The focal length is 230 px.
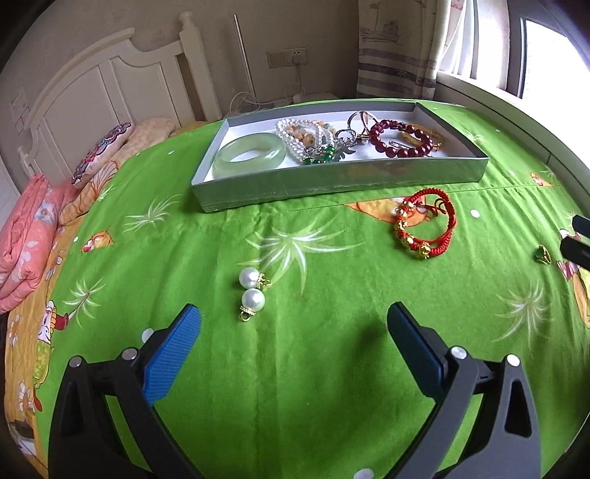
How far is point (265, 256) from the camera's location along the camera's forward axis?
6.09 inches

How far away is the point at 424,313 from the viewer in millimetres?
113

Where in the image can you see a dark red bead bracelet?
[402, 138]

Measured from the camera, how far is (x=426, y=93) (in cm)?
44.4

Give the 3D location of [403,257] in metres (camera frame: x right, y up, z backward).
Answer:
(0.073, -0.010, -0.140)

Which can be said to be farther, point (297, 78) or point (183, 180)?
point (297, 78)

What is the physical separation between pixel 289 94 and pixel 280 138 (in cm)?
88.1

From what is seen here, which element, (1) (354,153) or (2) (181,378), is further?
(1) (354,153)

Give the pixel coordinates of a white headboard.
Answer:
(103, 81)

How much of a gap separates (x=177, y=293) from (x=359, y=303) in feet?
0.403

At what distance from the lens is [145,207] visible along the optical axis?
0.221 m

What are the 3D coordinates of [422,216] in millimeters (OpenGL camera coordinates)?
(103, 21, -160)

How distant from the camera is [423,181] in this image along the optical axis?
0.179 meters

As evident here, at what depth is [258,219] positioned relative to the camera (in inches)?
7.03

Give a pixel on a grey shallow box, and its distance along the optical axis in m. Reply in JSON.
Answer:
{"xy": [332, 184], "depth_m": 0.179}

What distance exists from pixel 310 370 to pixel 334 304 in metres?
0.041

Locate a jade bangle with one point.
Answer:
(251,155)

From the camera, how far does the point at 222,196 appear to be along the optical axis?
0.594 feet

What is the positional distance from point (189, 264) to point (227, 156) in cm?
13.6

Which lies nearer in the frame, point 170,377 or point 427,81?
point 170,377

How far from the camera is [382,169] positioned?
0.553ft
